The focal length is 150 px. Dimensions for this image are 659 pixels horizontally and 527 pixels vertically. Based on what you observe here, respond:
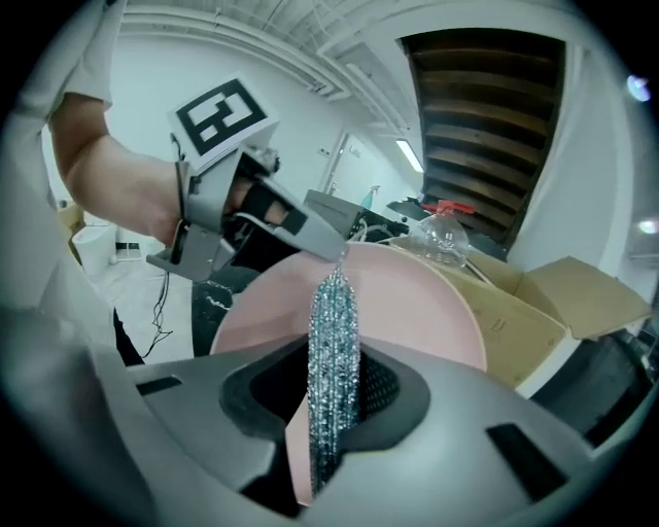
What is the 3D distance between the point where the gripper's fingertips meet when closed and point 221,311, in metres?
0.281

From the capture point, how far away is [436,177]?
159.7cm

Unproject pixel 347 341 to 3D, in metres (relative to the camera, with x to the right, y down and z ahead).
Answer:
(0.009, 0.042, 0.075)

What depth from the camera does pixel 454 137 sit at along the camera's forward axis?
1.050m

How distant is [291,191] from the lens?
2208mm

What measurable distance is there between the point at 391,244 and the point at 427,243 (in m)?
0.158

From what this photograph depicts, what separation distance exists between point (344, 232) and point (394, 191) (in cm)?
353.2

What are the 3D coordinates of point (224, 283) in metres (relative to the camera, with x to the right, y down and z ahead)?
(-0.267, 0.059, 0.349)

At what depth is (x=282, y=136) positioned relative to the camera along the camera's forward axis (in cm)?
169.4

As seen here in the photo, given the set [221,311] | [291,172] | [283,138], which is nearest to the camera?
[221,311]

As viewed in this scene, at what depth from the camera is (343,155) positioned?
2.326 metres

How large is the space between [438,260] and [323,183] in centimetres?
238.3

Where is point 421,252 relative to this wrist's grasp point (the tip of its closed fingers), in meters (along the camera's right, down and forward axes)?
(0.343, -0.081, 0.421)

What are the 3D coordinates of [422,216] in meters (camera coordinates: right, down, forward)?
(0.787, -0.374, 1.193)

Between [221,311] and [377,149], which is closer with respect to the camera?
[221,311]

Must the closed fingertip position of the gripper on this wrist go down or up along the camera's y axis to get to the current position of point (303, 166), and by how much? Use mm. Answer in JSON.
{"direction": "up", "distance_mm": 1450}

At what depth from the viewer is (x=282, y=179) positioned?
79.91 inches

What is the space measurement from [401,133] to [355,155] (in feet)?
2.846

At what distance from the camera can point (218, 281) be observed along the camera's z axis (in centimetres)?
34.3

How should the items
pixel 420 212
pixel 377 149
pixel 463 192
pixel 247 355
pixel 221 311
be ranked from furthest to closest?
1. pixel 377 149
2. pixel 463 192
3. pixel 420 212
4. pixel 221 311
5. pixel 247 355

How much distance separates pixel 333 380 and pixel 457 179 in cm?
224.4

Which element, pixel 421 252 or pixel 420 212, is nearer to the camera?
pixel 421 252

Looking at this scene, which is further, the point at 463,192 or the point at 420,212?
the point at 463,192

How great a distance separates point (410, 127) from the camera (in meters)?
1.853

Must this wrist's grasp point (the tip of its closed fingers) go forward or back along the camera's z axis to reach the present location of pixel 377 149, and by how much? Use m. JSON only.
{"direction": "forward", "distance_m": 2.507}

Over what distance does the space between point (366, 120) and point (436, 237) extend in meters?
2.894

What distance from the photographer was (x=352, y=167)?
2.552 m
